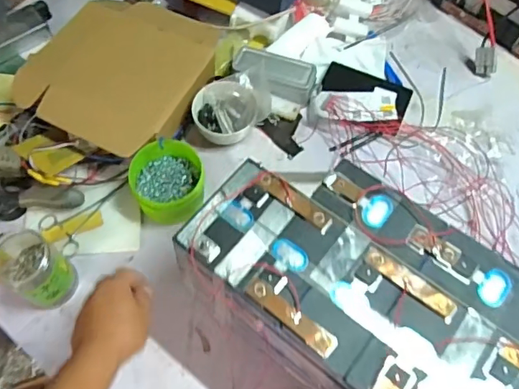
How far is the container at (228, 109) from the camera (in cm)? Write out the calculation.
Edges: (190, 112), (258, 112)
Actual span: about 12.0 cm
Span in pixels = 258 - 190 = 68 px
Focal length: about 490 px
Distance = focal length * actual span / span in pixels = 490 * 12.0 / 68 = 86.5 cm
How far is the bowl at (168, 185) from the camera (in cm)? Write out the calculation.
Edges: (165, 139), (165, 225)
Actual span: about 14.1 cm
Span in pixels = 225 - 139 = 86 px
Distance = focal length * actual span / span in pixels = 490 * 14.1 / 86 = 80.3 cm
